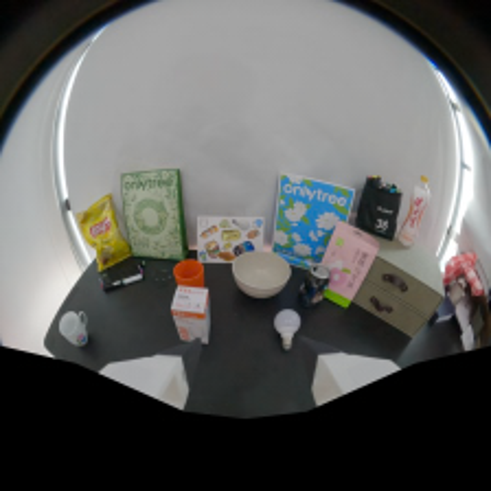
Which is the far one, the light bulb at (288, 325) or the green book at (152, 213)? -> green book
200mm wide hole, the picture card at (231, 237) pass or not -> Yes
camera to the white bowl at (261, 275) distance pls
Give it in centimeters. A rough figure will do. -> 55
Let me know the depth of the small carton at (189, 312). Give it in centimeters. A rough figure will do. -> 31
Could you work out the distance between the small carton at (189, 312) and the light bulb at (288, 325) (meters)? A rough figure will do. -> 0.20
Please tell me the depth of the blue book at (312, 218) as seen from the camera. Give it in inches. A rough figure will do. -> 20
